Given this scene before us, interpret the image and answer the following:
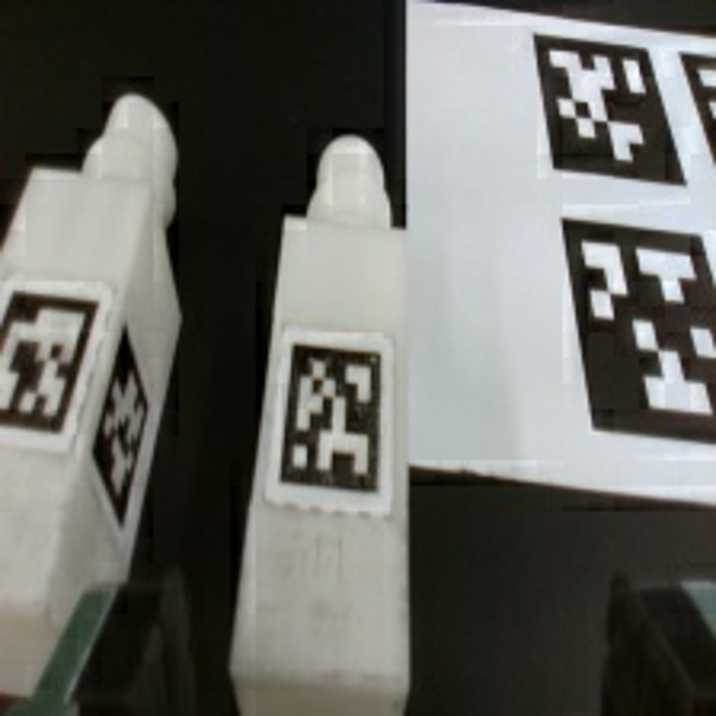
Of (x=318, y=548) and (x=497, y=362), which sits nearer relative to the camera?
(x=318, y=548)

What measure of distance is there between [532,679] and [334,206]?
8.3 cm

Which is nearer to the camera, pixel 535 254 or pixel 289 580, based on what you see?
pixel 289 580

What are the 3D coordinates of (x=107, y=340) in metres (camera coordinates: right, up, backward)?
(-0.057, 0.001, -0.112)

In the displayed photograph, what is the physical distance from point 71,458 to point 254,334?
0.193ft

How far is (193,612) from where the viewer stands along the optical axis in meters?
0.121

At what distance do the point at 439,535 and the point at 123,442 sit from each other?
3.09 inches

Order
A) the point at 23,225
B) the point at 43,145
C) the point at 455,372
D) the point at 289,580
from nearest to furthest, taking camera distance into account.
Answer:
1. the point at 289,580
2. the point at 23,225
3. the point at 455,372
4. the point at 43,145

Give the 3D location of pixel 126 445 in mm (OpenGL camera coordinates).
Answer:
(-57, -13, -121)

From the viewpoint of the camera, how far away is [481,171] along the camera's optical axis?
183 mm

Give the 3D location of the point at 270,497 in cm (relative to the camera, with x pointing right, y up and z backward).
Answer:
(-1.8, -1.6, -9.9)

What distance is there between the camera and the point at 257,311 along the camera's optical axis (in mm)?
155

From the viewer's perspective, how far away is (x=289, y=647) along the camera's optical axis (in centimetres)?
8.9

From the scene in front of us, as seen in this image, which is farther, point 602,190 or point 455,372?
point 602,190

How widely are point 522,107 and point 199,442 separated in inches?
5.50

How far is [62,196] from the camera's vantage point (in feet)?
0.414

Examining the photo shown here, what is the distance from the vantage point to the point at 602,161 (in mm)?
187

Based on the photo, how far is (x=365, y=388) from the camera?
109 mm

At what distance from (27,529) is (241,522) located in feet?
0.156

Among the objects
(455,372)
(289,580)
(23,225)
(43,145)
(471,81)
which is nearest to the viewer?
(289,580)

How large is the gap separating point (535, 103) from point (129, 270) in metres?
0.152

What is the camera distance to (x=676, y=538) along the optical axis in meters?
0.134

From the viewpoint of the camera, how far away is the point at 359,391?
0.357 ft
